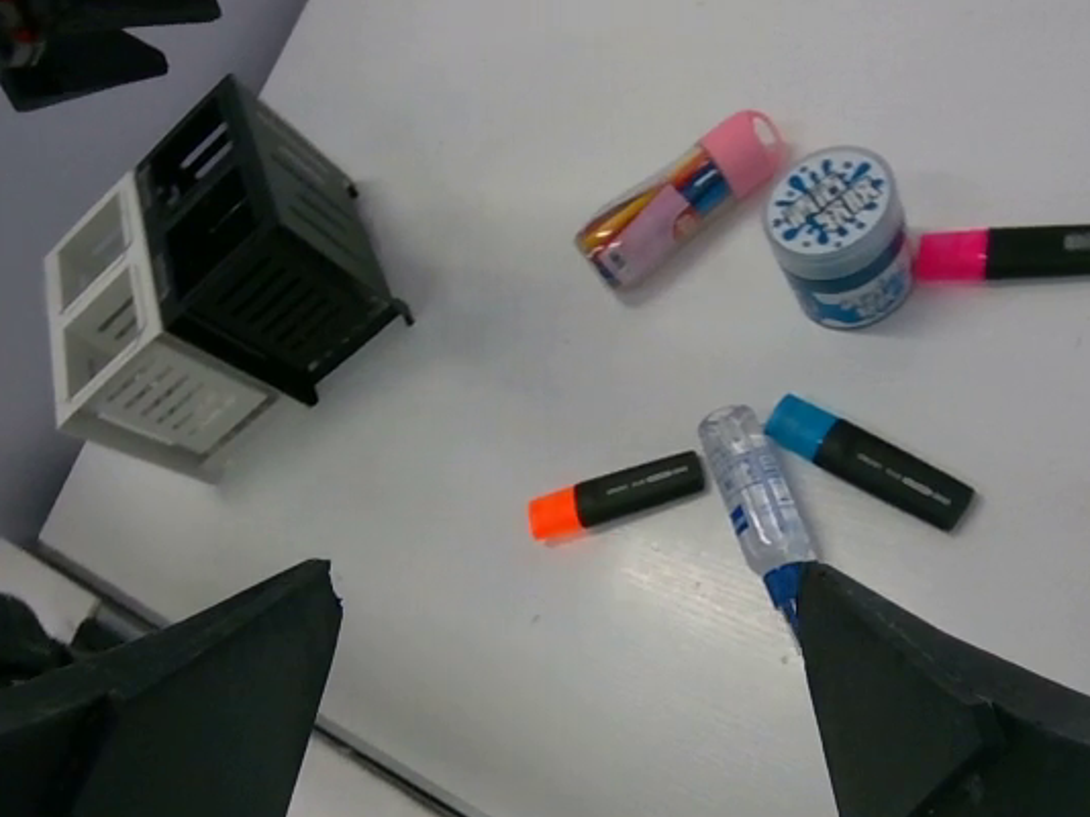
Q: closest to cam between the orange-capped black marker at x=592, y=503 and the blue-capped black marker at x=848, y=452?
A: the blue-capped black marker
